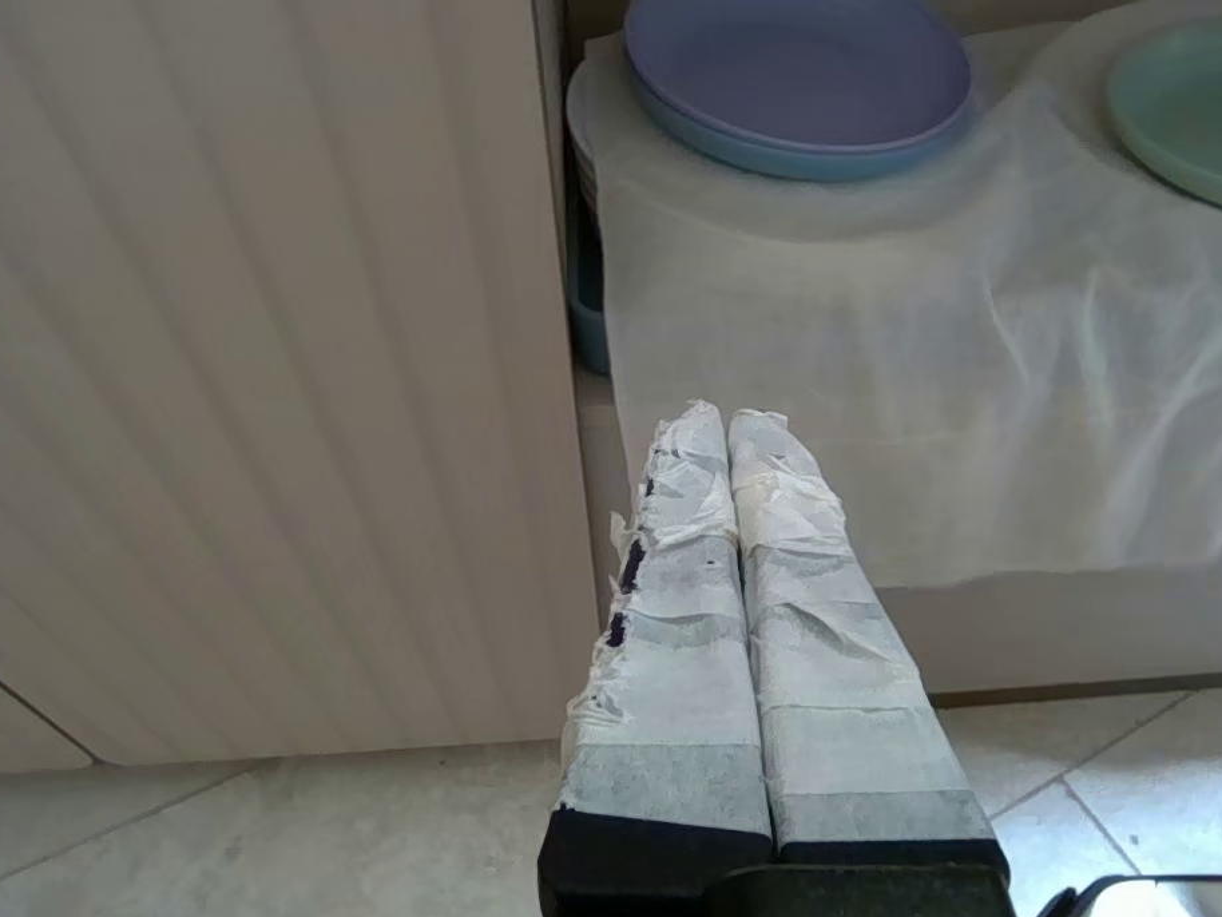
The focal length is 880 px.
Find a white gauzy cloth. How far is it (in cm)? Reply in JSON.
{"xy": [1094, 372], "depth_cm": 44.0}
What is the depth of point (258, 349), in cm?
37.0
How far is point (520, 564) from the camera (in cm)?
50.7
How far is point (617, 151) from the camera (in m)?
0.450
